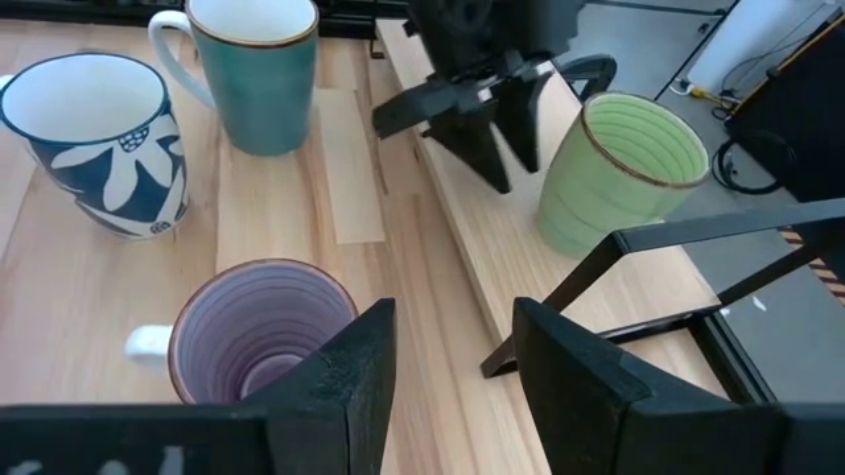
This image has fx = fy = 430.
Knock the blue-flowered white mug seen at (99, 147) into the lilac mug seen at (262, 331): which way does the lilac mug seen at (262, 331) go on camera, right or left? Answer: Right.
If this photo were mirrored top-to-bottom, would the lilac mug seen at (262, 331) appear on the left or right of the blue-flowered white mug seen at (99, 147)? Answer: Right.
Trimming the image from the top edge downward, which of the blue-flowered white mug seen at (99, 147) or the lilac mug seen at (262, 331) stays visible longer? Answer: The lilac mug.
